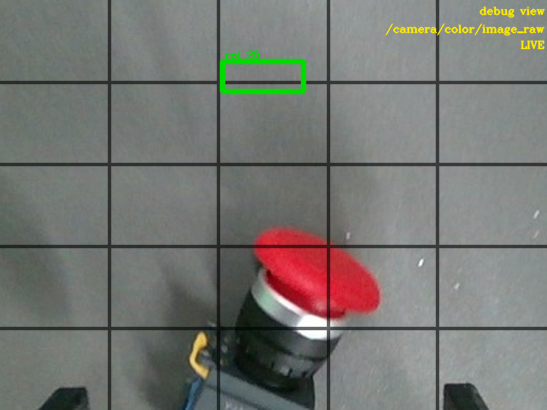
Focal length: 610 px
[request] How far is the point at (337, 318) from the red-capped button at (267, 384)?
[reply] Roughly 2.7 cm.
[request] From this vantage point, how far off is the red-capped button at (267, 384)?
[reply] Roughly 16.7 cm.
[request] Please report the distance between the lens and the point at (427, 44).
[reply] Roughly 17.9 cm.
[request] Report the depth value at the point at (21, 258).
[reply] Roughly 19.0 cm.
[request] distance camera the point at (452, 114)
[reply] Roughly 18.3 cm.
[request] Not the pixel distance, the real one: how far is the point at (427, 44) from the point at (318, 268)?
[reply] Roughly 7.7 cm.
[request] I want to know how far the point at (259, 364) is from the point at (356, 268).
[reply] Roughly 3.8 cm.
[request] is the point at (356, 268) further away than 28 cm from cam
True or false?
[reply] False.
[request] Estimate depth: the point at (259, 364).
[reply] Roughly 16.6 cm.
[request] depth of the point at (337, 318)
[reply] Roughly 16.4 cm.
